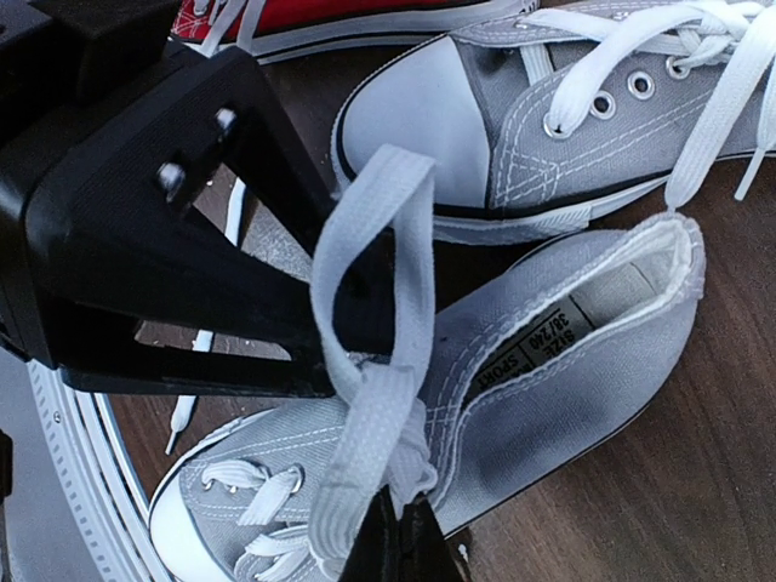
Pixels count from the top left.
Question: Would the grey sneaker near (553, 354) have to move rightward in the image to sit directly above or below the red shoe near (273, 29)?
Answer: No.

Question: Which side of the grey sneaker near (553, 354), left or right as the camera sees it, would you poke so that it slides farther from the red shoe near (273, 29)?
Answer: Left.

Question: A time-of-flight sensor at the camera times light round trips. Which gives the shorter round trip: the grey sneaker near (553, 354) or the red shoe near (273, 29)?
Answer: The grey sneaker.

